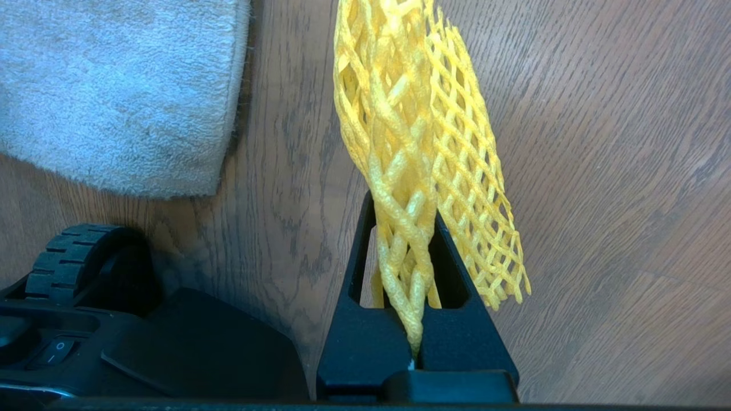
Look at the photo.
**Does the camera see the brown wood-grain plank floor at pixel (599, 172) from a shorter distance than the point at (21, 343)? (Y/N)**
N

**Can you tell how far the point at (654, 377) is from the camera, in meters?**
About 0.557 m.

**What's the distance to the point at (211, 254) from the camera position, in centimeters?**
I'd estimate 49.6 cm.

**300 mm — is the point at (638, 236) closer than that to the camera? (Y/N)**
N

